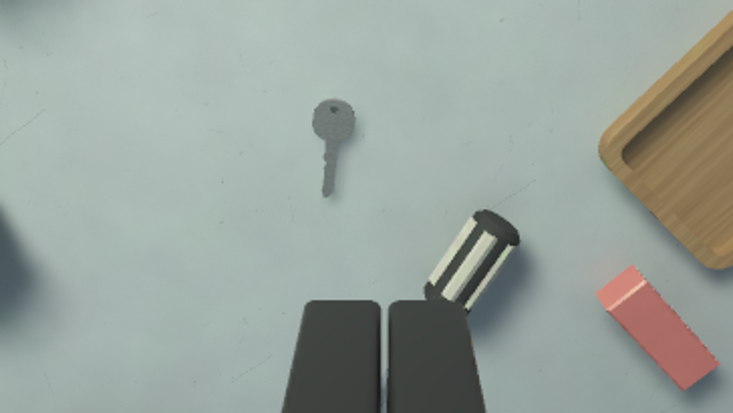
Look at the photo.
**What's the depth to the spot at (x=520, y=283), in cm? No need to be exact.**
39

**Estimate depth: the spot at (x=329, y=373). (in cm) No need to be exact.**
9

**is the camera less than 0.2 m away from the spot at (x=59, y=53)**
No

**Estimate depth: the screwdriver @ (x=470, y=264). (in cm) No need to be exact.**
35

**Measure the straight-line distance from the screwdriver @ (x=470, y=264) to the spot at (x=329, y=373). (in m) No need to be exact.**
0.27

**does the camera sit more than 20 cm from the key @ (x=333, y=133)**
Yes

